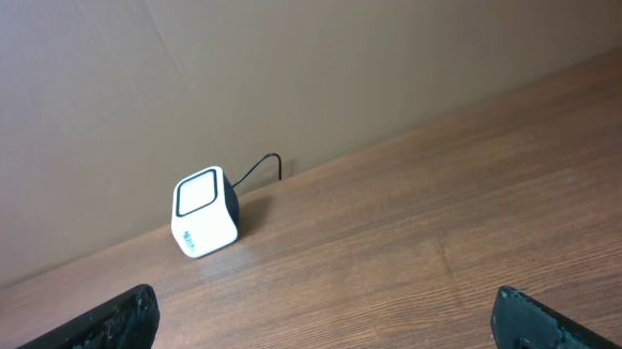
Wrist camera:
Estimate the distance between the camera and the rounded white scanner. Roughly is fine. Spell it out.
twenty inches
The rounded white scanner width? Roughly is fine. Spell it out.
four inches
